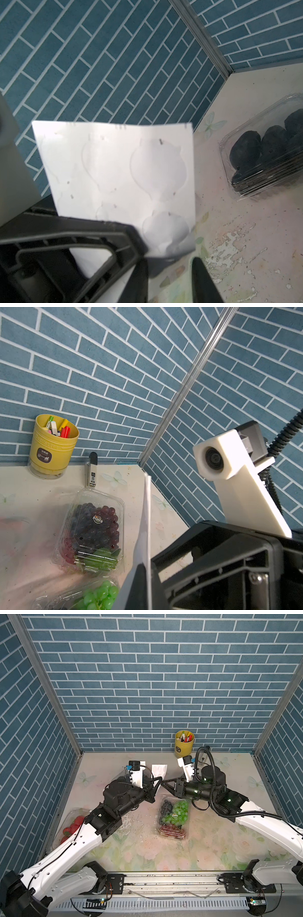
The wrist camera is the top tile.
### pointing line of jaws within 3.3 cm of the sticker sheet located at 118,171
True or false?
False.

